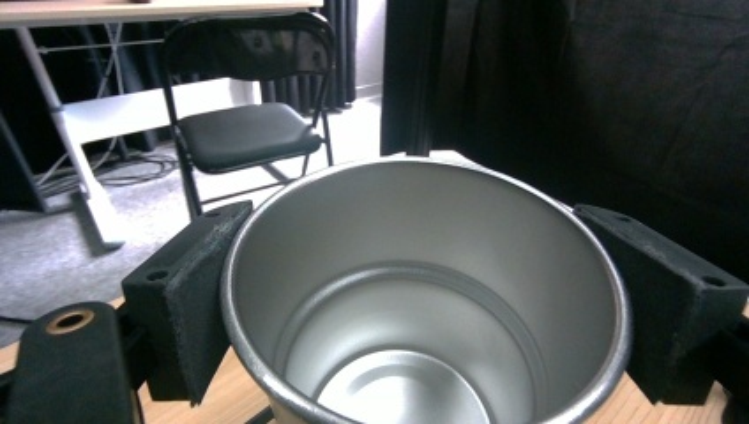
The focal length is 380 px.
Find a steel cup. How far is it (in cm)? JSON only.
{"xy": [424, 299], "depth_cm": 12.4}
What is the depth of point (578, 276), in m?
0.085
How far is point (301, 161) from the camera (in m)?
1.876
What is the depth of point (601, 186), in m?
1.236
